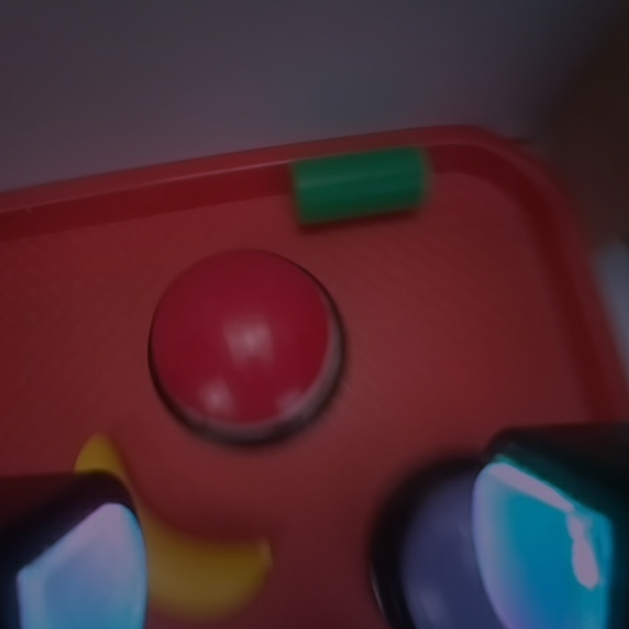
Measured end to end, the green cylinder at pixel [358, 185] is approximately 61 mm.
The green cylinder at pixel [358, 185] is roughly 29 mm across.
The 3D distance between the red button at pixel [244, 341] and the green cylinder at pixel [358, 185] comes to 88 mm.
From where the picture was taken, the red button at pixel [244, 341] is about 174 mm away.
